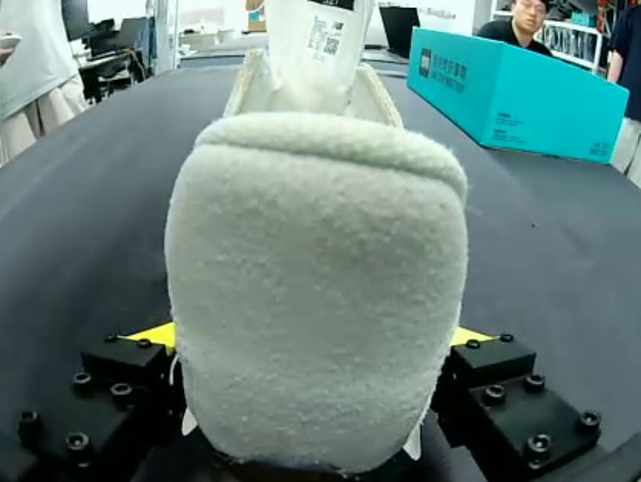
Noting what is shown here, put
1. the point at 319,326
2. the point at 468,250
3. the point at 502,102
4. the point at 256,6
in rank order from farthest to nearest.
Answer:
the point at 256,6 → the point at 502,102 → the point at 468,250 → the point at 319,326

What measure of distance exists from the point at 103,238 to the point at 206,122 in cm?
25.0

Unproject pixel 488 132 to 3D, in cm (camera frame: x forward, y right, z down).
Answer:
(35.7, 21.7, -13.2)

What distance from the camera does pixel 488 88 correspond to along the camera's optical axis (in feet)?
1.10

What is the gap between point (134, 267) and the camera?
0.17m

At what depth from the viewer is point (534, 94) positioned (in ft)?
1.04

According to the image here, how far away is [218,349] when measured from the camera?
64mm

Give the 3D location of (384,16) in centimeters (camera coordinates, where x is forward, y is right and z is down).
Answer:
(124.6, 31.7, -105.9)

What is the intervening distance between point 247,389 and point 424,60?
0.64 m

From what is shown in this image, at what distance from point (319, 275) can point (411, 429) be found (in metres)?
0.05

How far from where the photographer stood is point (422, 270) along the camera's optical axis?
0.189 feet

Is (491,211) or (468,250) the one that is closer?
(468,250)

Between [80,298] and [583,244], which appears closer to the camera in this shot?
[80,298]

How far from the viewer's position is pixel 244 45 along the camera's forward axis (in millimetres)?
1386

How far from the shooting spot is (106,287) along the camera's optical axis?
0.16 m

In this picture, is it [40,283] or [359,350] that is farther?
[40,283]

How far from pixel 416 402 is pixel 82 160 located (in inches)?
15.30

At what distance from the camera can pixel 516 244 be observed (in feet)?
0.70

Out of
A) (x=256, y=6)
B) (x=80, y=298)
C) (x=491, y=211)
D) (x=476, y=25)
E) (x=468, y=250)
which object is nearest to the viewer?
(x=80, y=298)

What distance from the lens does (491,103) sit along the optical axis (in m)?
0.34

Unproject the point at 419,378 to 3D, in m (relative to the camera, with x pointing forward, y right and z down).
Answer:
(0.065, 0.022, 0.031)

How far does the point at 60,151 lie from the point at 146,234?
0.27 meters

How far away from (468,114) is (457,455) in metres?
0.42
